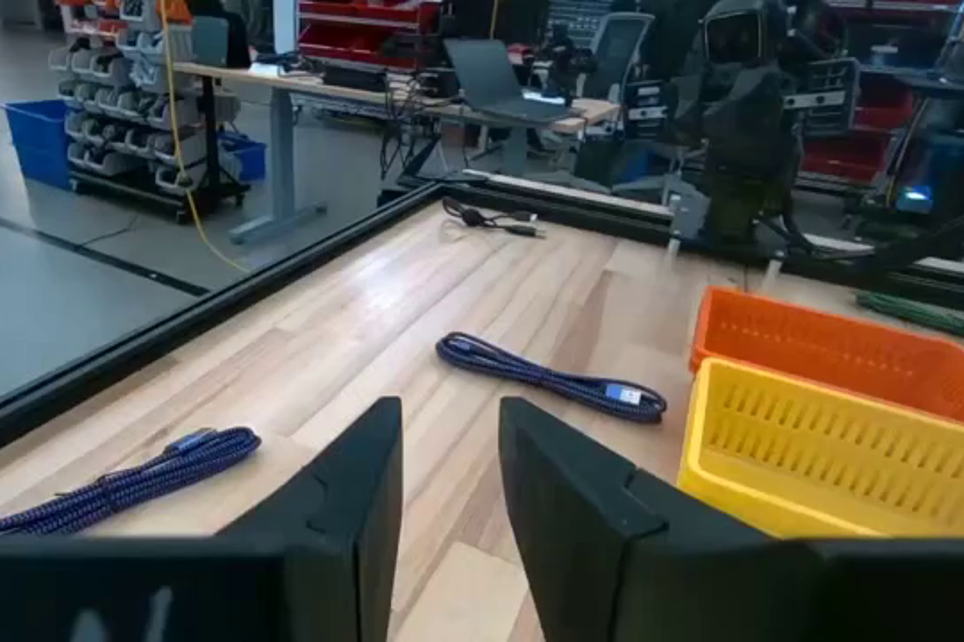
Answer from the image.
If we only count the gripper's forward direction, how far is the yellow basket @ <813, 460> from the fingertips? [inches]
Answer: Along where the gripper points, the separation between its tips and the yellow basket @ <813, 460> is 7.0 in.
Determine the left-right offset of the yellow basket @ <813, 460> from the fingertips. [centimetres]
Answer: To line the gripper up with the yellow basket @ <813, 460>, it needs to move 21.7 cm to the right.
